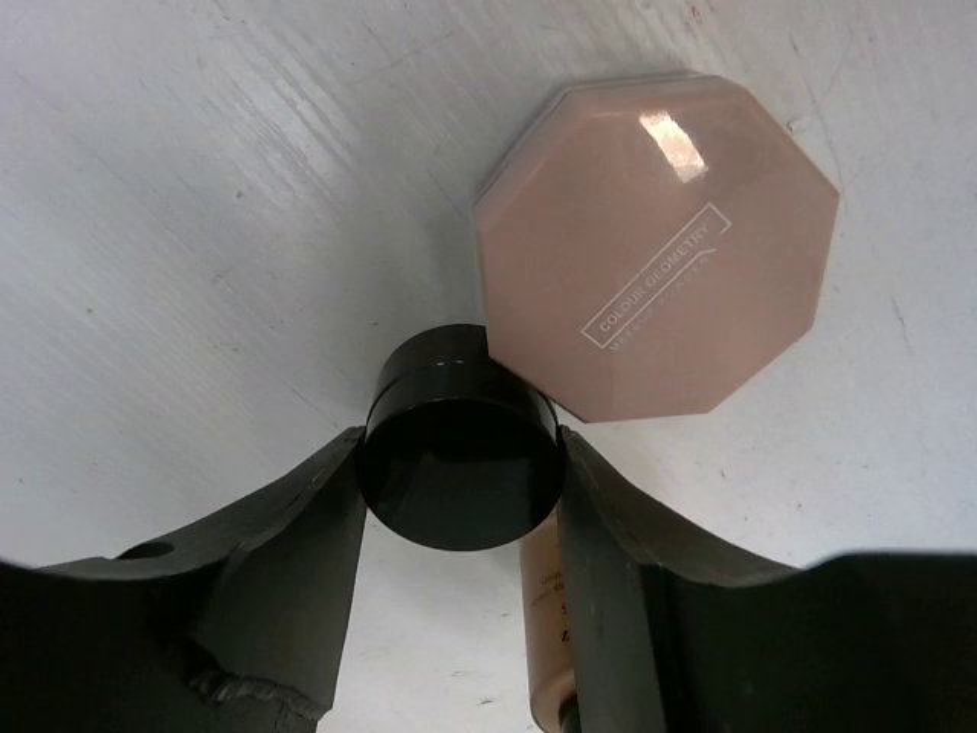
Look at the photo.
A gripper closing on the black cap at (458, 455) needs an opening of about 45 millimetres.
Relative to the camera, the octagonal beige compact at (657, 245) sits at a depth of 105 millimetres.
The tan tube at (542, 642) is at a depth of 148 millimetres.
